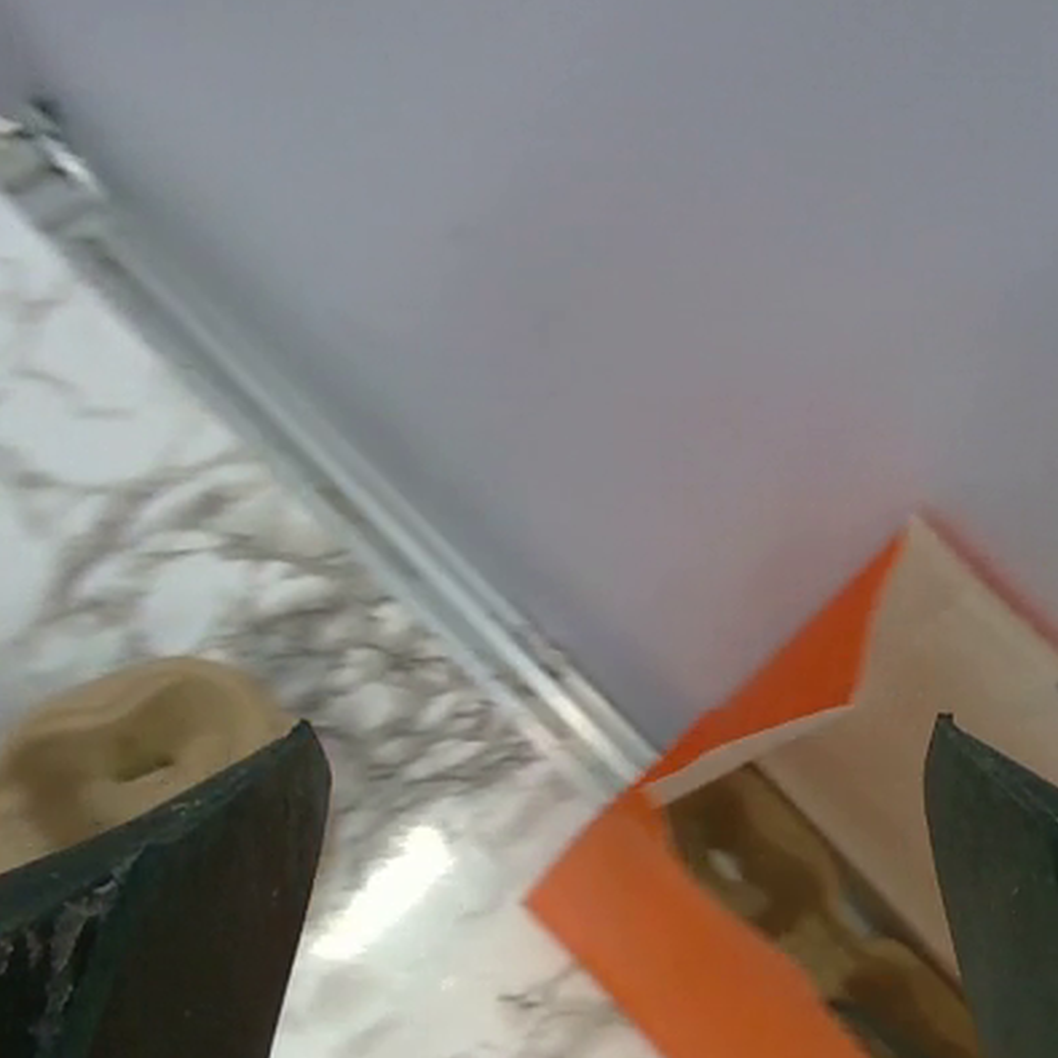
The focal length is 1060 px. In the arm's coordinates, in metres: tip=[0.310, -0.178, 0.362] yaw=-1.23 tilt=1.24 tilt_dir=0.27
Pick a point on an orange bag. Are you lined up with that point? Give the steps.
Orange bag: at (920, 638)
Where the gripper would land, going straight down: (496, 934)
Offset right in the picture ≈ 0.103 m
Offset up in the picture ≈ 0.064 m
Picture right, in the arm's axes = (cos(yaw), sin(yaw)) = (cos(-1.23), sin(-1.23)) = (0.334, -0.942)
Picture up, in the arm's axes = (-sin(yaw), cos(yaw)) = (0.942, 0.334)
Move = offset right · picture right + offset up · picture up = 0.103 · (0.334, -0.942) + 0.064 · (0.942, 0.334) = (0.095, -0.076) m
Goal = tip + move = (0.310, -0.178) + (0.095, -0.076) = (0.405, -0.254) m
Distance to move = √(0.095² + (-0.076)²) = 0.122 m
Lined up (within 0.02 m)? 0.122 ≥ 0.02, so no
